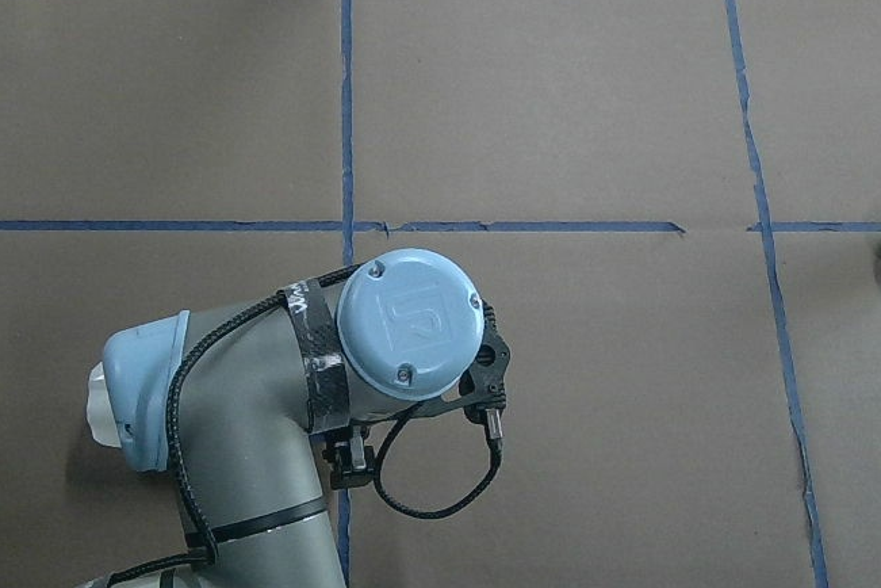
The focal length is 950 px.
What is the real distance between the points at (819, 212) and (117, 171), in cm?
67.6
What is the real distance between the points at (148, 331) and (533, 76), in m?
0.614
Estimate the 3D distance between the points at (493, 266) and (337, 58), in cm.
27.5
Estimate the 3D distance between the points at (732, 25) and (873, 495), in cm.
49.4
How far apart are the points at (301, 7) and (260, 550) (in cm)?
68.8
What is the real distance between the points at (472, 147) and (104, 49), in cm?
39.1
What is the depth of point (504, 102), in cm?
94.3
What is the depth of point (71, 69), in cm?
95.5
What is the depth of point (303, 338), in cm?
48.1
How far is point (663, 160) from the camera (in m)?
0.927
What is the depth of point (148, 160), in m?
0.927
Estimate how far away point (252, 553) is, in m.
0.463
